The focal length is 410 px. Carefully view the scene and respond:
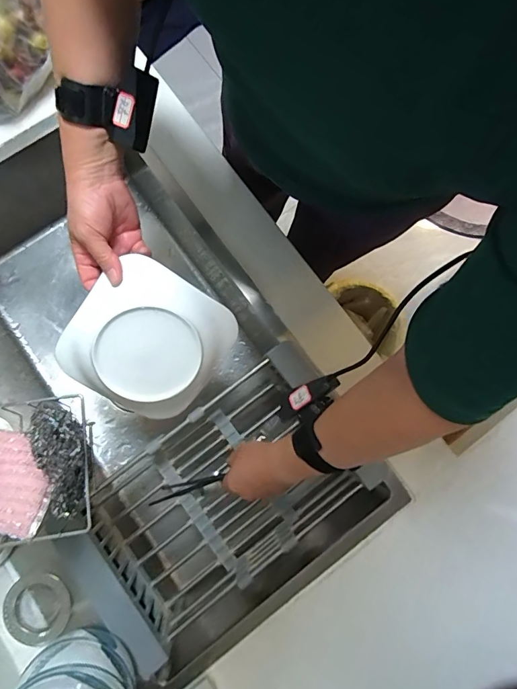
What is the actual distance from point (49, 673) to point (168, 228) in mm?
628

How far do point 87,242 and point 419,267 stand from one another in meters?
1.28

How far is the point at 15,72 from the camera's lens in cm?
50.7

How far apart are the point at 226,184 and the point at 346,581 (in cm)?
53.4

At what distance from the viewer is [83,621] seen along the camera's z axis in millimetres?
494

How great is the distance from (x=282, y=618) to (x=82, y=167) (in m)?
0.56

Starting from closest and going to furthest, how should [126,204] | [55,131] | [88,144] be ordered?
1. [88,144]
2. [126,204]
3. [55,131]

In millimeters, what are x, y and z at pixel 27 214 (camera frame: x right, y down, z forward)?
(-401, -226, 680)

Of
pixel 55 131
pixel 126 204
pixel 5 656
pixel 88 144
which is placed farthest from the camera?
pixel 55 131

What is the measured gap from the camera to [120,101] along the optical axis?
0.36 metres

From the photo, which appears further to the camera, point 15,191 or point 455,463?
point 15,191

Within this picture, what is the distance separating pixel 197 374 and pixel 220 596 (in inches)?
11.90

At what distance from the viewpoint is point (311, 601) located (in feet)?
1.67

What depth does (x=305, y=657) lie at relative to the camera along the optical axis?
0.50 meters

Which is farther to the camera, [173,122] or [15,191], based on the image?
[15,191]

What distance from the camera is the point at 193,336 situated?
46.2 centimetres

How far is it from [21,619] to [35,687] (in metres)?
0.11

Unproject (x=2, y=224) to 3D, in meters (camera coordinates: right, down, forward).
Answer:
(-0.431, -0.203, 0.658)

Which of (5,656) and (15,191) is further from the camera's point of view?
(15,191)

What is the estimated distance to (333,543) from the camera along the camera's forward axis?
53.5 centimetres

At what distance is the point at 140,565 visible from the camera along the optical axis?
58.1cm

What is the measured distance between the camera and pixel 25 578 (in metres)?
0.49

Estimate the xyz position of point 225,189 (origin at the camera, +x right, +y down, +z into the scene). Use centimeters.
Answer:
(-4.7, -21.9, 56.5)
